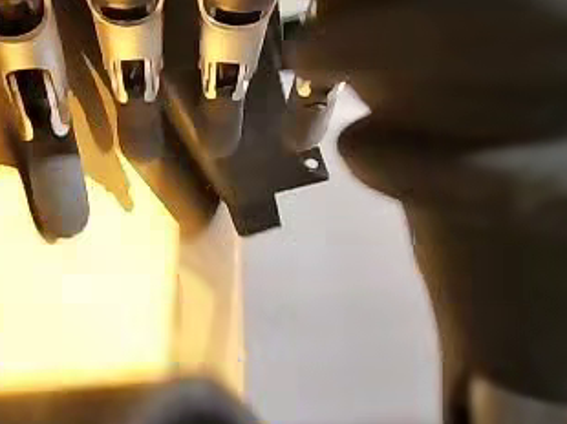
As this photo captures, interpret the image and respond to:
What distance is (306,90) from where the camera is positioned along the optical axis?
0.488 ft

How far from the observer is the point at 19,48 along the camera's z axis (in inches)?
4.28

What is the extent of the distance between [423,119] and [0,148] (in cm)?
10.5

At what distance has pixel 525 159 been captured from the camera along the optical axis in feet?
0.160

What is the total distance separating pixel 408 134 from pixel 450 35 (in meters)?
0.011

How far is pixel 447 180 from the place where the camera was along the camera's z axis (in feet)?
0.176

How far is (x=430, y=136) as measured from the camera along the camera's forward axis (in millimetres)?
55

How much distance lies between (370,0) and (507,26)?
0.014m

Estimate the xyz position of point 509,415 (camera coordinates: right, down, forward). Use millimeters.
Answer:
(23, 22, 62)

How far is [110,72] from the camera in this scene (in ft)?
0.454

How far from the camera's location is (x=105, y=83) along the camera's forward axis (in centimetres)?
17.1

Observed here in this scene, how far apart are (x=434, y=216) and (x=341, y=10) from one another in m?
0.023

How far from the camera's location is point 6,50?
10.9 cm

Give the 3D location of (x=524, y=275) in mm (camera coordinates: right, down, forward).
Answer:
(21, 6, 53)

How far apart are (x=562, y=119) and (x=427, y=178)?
0.012 meters

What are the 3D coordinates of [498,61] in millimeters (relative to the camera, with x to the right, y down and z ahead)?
(17, -12, 48)

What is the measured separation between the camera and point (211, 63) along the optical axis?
5.44 inches
